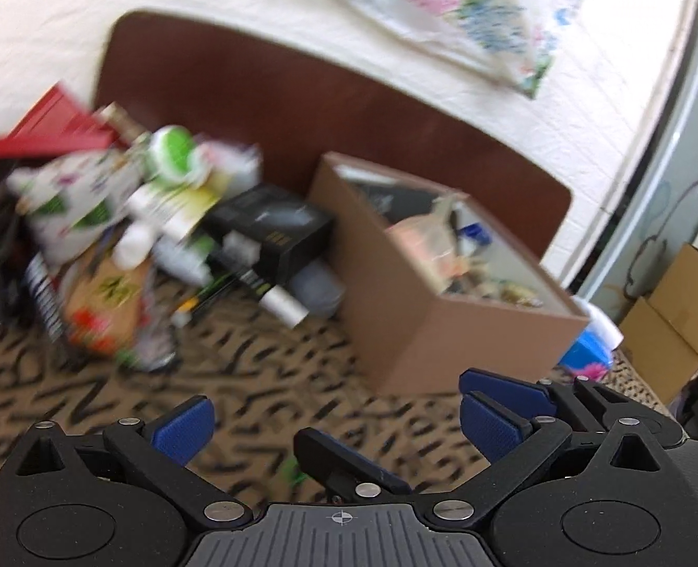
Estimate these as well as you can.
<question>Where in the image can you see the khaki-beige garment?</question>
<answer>This image doesn't seem to have a khaki-beige garment in it.</answer>
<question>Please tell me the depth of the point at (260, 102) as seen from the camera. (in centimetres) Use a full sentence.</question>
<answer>From the lens, the point at (260, 102) is about 44.3 centimetres away.</answer>
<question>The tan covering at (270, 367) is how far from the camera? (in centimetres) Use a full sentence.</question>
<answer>The camera depth at the tan covering at (270, 367) is 31.2 centimetres.</answer>
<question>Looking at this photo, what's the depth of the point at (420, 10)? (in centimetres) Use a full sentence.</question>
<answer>The depth of the point at (420, 10) is 42.4 centimetres.</answer>
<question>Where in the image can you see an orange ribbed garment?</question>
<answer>I can't answer that: there isn't an orange ribbed garment in the photo.</answer>
